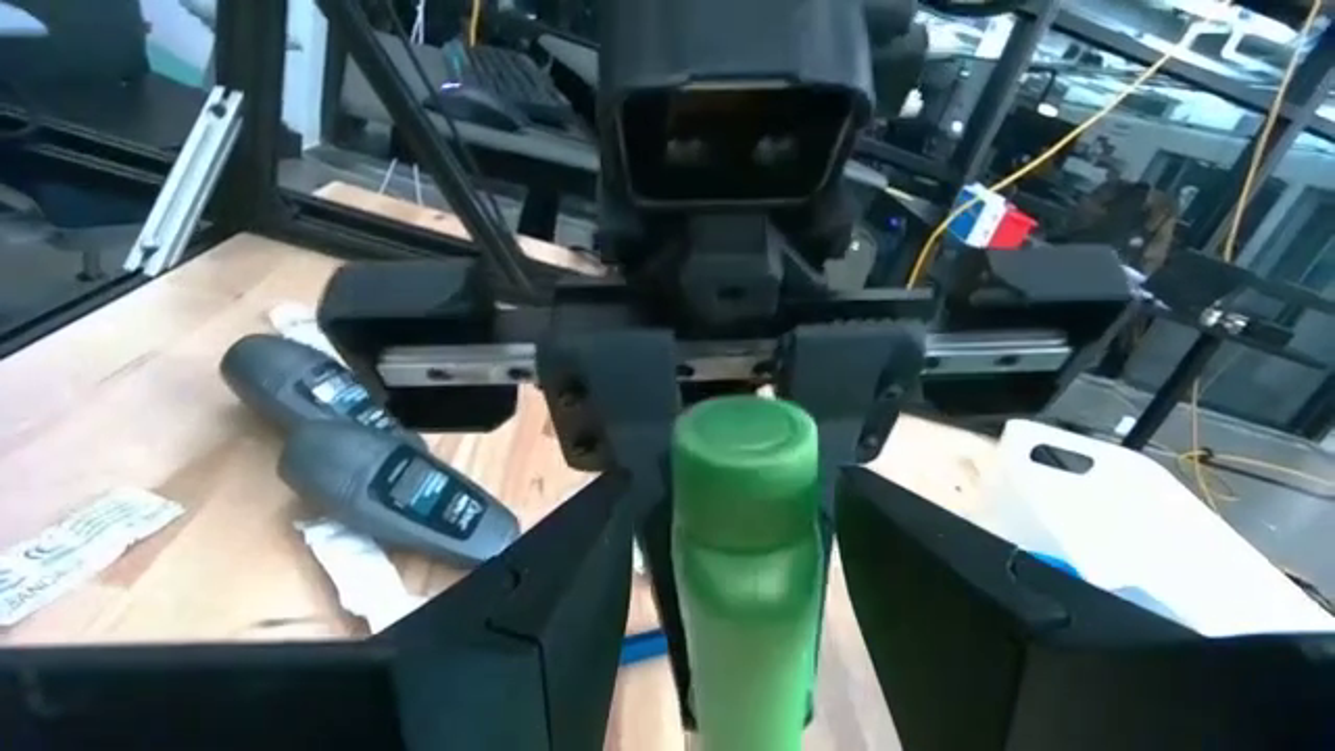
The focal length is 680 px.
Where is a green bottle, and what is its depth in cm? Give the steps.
Pixel: (747, 572)
Endpoints: (674, 573), (822, 573)
Span in pixels = 822 - 674 = 148 px
True span ~ 2.3 cm
Depth = focal length * true span / span in pixels = 680 * 2.3 / 148 = 10.6 cm
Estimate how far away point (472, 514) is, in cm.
31.6
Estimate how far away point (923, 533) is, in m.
0.08
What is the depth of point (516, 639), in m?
0.06
